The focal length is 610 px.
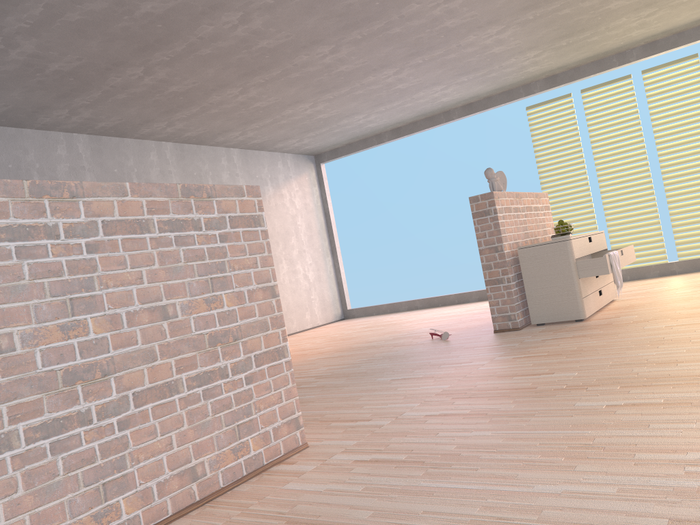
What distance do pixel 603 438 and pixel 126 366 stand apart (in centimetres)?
147

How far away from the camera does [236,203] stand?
2297 mm

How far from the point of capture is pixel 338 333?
6.97m

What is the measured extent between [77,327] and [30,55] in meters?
3.14

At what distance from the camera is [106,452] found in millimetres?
1711

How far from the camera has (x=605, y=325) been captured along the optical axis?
4.03m

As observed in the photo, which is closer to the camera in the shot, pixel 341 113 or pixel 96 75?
pixel 96 75

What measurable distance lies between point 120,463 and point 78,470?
0.42 ft

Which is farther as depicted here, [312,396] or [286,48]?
[286,48]

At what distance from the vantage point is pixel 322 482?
1.95 m

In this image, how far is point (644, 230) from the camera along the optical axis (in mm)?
6638

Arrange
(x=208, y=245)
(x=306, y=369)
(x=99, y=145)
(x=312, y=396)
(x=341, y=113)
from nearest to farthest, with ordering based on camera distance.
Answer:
(x=208, y=245) < (x=312, y=396) < (x=306, y=369) < (x=99, y=145) < (x=341, y=113)

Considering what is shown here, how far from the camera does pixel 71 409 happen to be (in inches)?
65.0

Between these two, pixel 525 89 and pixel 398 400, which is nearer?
pixel 398 400

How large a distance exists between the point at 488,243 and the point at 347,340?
2043 millimetres

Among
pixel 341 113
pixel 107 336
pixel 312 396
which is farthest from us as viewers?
pixel 341 113

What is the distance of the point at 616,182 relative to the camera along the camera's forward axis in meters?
6.75

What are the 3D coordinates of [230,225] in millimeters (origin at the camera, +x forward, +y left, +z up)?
(2254, 443, 136)

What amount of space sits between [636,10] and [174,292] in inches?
202

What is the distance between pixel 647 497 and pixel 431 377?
6.41 feet

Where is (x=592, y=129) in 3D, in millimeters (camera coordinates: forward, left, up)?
(6845, -2736, 1501)

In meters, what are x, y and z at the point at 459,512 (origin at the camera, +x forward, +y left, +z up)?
(1.53, -0.28, -0.63)

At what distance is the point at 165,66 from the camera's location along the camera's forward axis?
15.3ft
